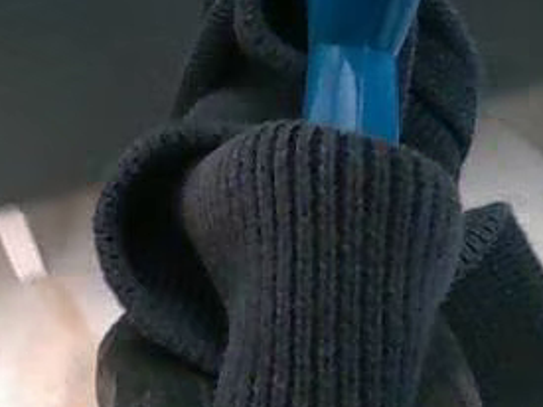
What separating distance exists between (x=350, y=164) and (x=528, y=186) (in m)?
1.06

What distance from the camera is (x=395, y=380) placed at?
0.06m

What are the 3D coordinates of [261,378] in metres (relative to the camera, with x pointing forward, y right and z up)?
(0.060, -0.001, -0.013)

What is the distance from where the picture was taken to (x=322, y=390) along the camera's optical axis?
0.194 ft

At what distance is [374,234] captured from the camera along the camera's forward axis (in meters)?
0.06

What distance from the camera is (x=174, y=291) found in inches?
2.88

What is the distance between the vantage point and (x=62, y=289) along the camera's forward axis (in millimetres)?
965

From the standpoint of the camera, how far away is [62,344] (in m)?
0.91

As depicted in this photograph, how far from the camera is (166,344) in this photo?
0.235ft

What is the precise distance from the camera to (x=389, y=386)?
0.198 feet

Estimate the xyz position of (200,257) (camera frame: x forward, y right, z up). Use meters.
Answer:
(0.072, -0.007, -0.005)

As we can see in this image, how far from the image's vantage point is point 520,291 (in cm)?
11.3

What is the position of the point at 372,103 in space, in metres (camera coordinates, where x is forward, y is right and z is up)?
(0.082, 0.010, 0.010)

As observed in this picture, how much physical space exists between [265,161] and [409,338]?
0.058 ft
